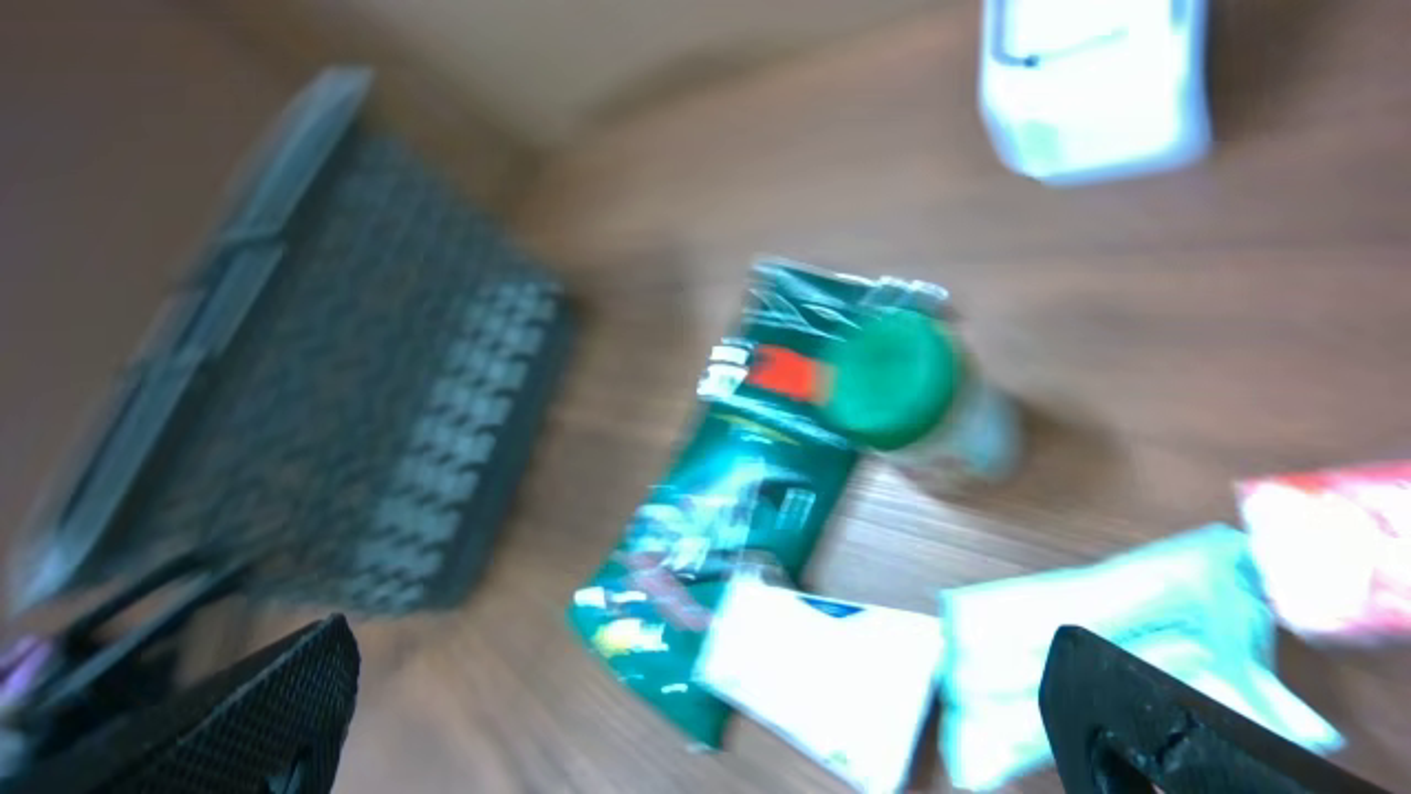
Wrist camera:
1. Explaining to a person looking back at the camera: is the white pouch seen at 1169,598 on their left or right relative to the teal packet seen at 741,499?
left
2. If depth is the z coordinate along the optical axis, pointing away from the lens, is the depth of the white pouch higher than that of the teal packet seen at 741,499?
no
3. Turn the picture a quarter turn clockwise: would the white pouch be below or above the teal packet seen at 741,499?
below
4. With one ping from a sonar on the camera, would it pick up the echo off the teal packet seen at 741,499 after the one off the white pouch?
yes
